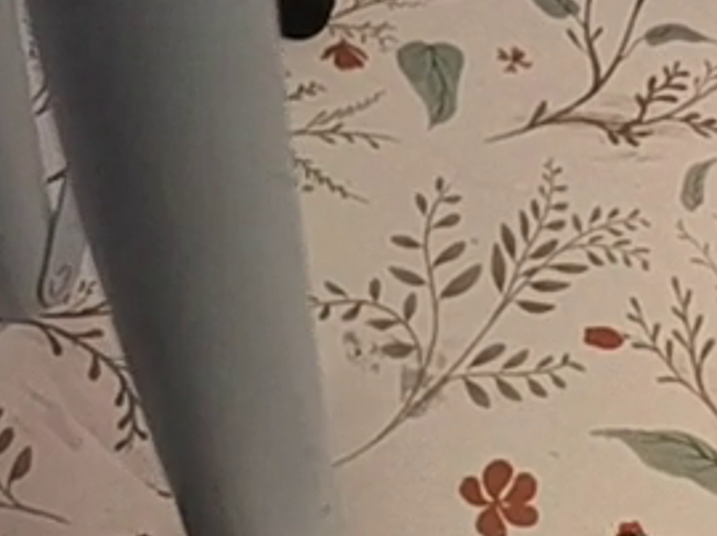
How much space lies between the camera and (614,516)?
0.178 m

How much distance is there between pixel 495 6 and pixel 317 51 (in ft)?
0.203

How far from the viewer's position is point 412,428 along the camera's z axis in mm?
184

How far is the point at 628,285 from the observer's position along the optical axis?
0.212 meters

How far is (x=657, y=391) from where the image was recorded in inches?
7.71

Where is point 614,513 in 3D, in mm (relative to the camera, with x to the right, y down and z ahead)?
(52, 52, 178)

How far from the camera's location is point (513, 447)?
185 millimetres

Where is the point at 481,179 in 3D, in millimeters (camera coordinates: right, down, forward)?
(31, -22, 226)

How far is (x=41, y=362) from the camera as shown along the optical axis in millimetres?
181

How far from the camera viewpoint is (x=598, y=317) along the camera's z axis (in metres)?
0.206

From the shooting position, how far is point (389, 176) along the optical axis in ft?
0.730

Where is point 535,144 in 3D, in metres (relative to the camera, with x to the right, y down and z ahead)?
(0.047, -0.032, 0.235)

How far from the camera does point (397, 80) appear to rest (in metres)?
0.243
